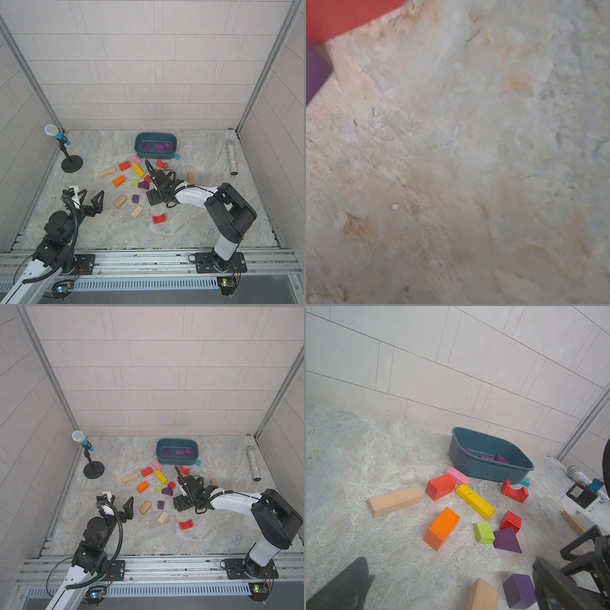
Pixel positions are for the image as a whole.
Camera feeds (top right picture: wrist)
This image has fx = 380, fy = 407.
From where the picture was taken, the surface at (x=515, y=203) is about 11.7 centimetres away.
The surface at (x=589, y=178) is at a depth of 12.0 centimetres.
Seen from the camera, the surface at (x=334, y=291) lies at a depth of 10.8 centimetres.
The surface at (x=525, y=244) lies at a distance from the surface at (x=515, y=203) of about 1.1 centimetres.
Relative to the camera, the surface at (x=535, y=61) sits at a depth of 11.7 centimetres.
The distance between the lens and the surface at (x=525, y=244) is 11.7 centimetres.
Measured from the camera, the surface at (x=473, y=108) is 11.5 centimetres away.
